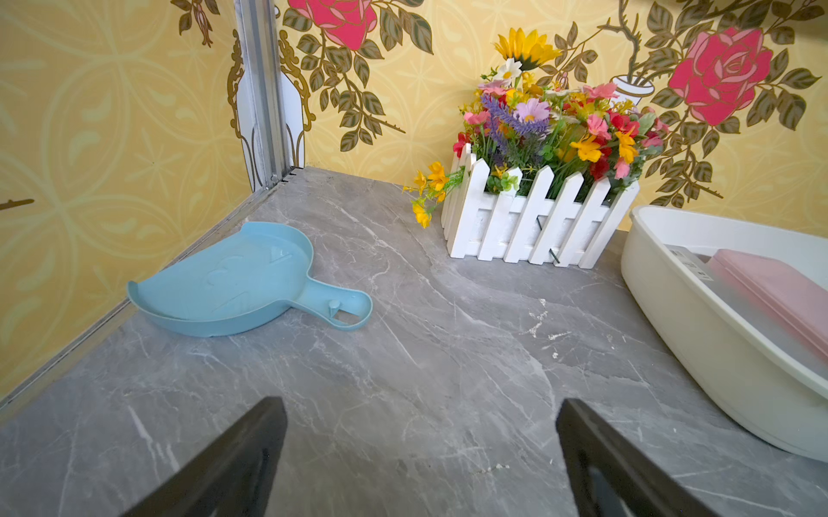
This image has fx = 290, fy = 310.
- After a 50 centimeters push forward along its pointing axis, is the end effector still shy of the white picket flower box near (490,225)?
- No
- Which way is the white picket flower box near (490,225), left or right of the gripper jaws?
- Right
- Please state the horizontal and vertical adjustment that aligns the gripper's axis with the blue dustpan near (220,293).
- 17.9 centimeters left; 6.4 centimeters down
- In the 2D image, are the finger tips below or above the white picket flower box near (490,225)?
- Below
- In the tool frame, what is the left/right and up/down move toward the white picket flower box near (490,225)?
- 8.7 centimeters right; 4.0 centimeters down
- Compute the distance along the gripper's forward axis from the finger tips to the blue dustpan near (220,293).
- Around 15.7 centimeters
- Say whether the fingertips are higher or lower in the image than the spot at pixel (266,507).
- Higher
